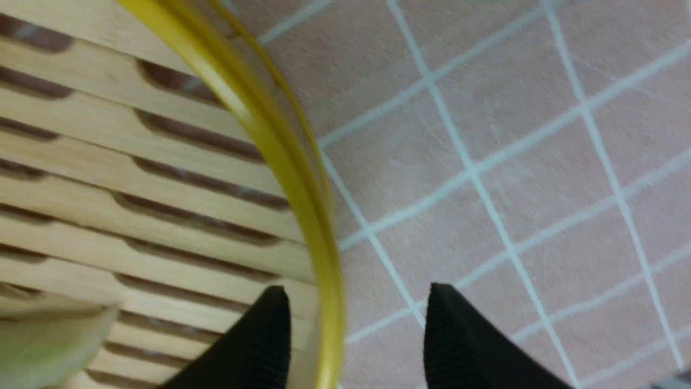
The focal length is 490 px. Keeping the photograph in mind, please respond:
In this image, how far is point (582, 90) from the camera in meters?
0.175

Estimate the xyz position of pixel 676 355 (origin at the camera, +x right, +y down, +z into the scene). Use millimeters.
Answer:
(152, 72, 226)

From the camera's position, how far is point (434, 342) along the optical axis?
107 mm

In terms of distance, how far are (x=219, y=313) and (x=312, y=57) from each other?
3.65 inches

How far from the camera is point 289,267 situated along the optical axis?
6.60 inches

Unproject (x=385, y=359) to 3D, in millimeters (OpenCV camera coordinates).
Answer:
(16, 67, 206)

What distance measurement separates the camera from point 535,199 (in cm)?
18.8

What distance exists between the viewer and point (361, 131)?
0.170 metres

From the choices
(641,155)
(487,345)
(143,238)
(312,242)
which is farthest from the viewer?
(641,155)

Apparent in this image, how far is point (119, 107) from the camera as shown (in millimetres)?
139

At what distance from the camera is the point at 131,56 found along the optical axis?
0.441 feet

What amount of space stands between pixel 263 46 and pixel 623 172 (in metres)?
0.142

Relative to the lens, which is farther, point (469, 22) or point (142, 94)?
point (469, 22)

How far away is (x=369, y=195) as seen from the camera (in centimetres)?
17.9

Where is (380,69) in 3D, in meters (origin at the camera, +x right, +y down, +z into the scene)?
(0.011, -0.044, 0.164)

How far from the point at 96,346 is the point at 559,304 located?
17.9 cm

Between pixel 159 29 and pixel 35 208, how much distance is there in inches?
3.39

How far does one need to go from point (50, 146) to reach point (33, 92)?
1.6 centimetres

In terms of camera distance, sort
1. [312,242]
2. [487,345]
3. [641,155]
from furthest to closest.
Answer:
[641,155], [312,242], [487,345]

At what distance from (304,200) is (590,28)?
0.122m

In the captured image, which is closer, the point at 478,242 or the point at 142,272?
the point at 142,272

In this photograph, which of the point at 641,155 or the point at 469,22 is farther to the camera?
the point at 641,155

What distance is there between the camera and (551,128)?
7.03 inches
